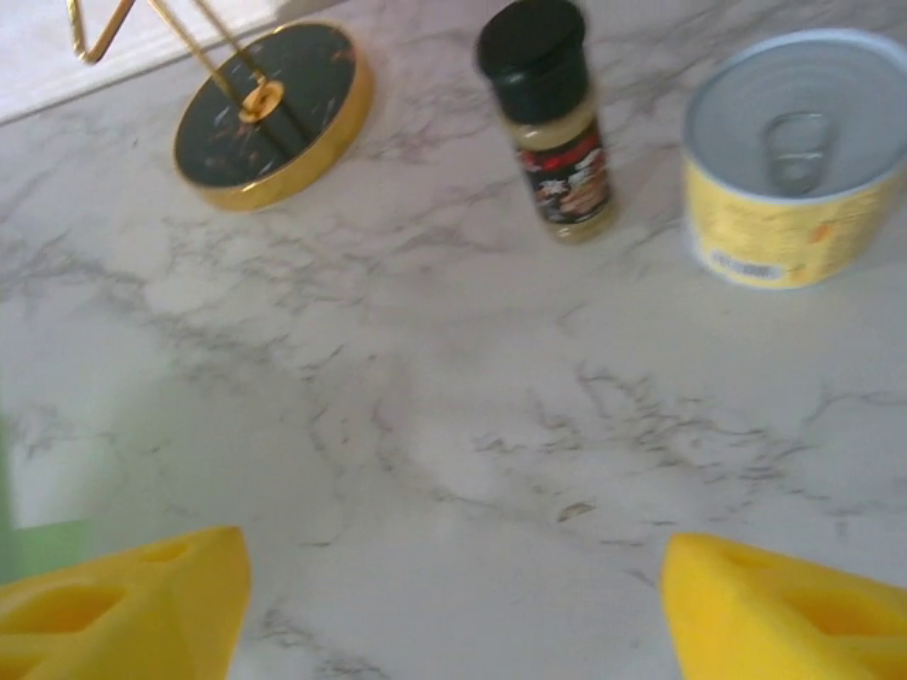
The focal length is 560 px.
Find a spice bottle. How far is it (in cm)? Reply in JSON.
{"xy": [530, 55], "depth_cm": 18.9}
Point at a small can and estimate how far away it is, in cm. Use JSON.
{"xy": [795, 133], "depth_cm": 19.1}
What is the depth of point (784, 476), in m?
0.203
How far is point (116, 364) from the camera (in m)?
0.361
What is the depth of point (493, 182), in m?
0.310
